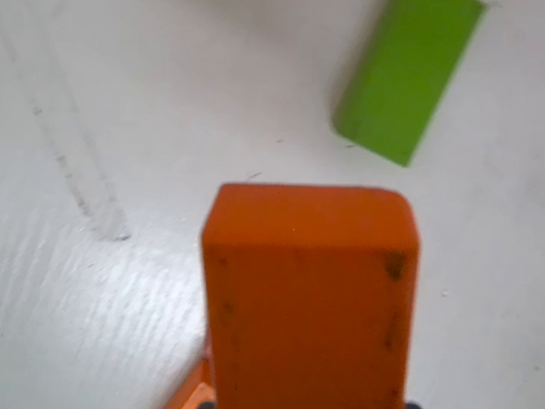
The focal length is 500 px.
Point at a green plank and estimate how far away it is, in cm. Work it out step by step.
Location: (411, 60)
Opposite edges: (369, 39), (451, 79)
Apparent size = sqrt((451 - 369)**2 + (79 - 39)**2) = 91 px
Real size ~ 3.1 cm
Distance = focal length * real size / apparent size = 500 * 3.1 / 91 = 17.0 cm
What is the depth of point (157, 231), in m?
0.183
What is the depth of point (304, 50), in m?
0.176
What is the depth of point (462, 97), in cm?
19.1
